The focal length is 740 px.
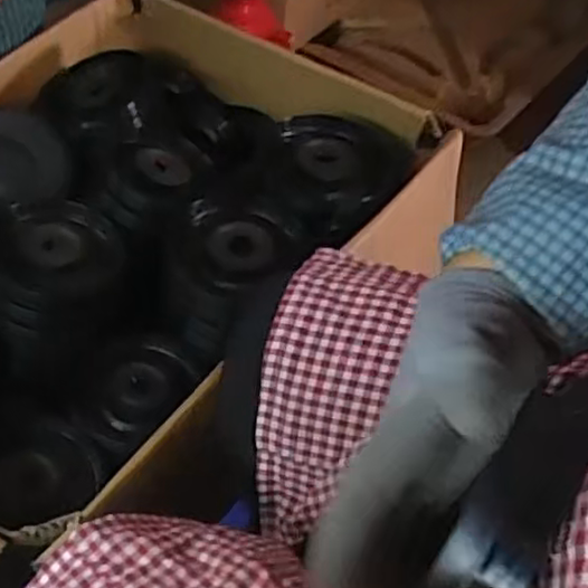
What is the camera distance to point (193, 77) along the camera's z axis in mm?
1035

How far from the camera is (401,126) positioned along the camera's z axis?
0.966m

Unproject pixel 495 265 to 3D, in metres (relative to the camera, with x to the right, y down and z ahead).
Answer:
(0.087, -0.011, 0.372)

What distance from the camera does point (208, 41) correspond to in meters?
1.000

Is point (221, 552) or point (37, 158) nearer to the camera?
point (221, 552)

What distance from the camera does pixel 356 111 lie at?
38.25 inches

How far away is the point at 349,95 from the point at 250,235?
289 millimetres

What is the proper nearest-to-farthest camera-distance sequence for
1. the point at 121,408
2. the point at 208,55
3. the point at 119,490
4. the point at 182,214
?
the point at 119,490, the point at 121,408, the point at 182,214, the point at 208,55

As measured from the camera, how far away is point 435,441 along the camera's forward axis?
329 mm

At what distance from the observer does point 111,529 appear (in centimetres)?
42.7

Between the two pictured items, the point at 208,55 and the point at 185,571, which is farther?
the point at 208,55

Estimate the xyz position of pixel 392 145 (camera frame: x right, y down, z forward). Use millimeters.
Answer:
(102, -165, 923)

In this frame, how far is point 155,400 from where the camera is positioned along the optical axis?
0.724 meters

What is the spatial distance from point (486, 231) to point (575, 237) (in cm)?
3.5

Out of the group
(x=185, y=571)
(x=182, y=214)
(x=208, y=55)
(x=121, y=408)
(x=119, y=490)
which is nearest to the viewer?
(x=185, y=571)

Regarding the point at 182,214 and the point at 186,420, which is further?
the point at 182,214

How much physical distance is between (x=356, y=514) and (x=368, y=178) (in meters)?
0.583

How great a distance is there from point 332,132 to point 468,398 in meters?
0.661

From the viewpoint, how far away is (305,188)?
32.57 inches

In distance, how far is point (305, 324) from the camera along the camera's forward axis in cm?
54.8

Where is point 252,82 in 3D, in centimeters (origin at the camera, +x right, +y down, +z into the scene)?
(-6.2, -26.4, 98.6)

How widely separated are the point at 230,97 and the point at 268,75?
0.227 feet

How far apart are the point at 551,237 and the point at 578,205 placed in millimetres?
20
